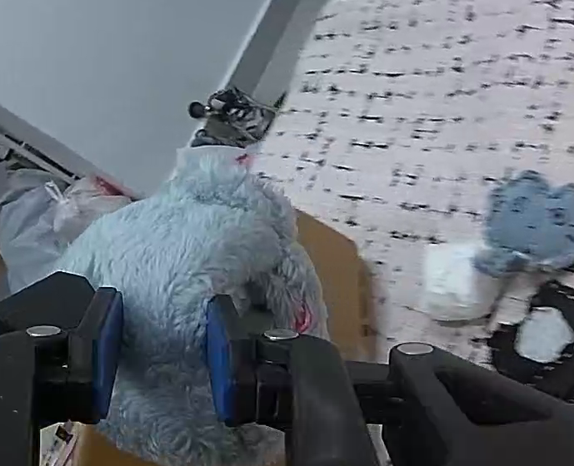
Checking: how far is the surface at <53, 348> from my camera right now? (Unit: inches)
3.9 inches
What is the distance between the camera and the surface at <567, 373>? (Unit: inches)
9.8 inches
I'd like to know which is nearer the camera: the surface at <348, 33> or the surface at <59, 99>.
The surface at <348, 33>
Does the surface at <441, 164> fall at a range of less than 36 inches from the camera? (yes/no)
Yes
how far is the surface at <59, 99> from the surface at <126, 23> in real life
(Unit: inches)
9.5 inches
Say how far the surface at <441, 164> is from the surface at <53, 348>. (Unit: inches)
12.7 inches
